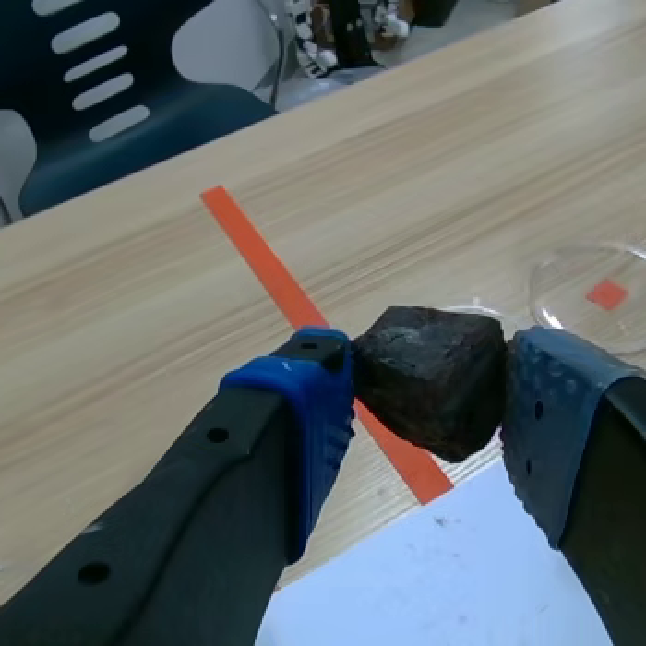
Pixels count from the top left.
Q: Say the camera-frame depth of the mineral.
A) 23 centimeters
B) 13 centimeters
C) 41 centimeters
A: B
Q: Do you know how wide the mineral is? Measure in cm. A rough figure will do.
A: 3 centimeters.
